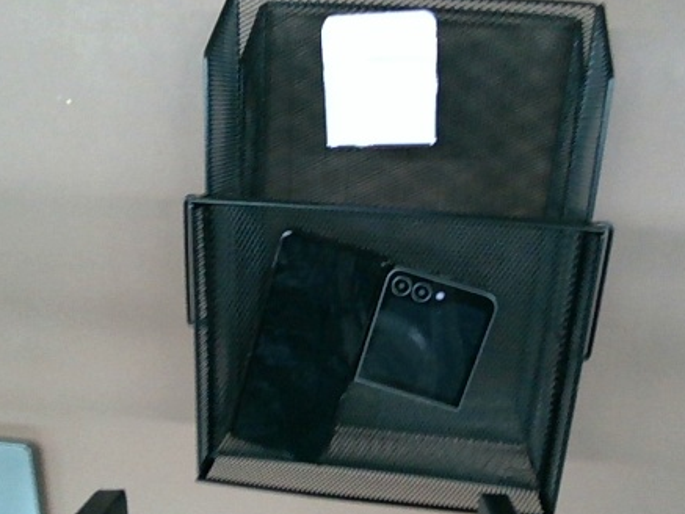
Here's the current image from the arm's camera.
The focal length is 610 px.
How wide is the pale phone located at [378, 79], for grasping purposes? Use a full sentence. Edge to edge, the pale phone located at [378, 79] spans 7.6 centimetres.
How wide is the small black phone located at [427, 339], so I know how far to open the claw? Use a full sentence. The small black phone located at [427, 339] has a width of 7.0 centimetres.
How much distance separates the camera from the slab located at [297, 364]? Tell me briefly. The depth of the slab located at [297, 364] is 41.0 centimetres.
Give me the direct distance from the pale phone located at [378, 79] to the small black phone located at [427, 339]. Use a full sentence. distance from the pale phone located at [378, 79] to the small black phone located at [427, 339] is roughly 17.4 centimetres
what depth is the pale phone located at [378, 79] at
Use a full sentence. The distance between the lens and the pale phone located at [378, 79] is 39.9 centimetres.
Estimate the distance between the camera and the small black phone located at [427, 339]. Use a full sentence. The depth of the small black phone located at [427, 339] is 39.0 centimetres.
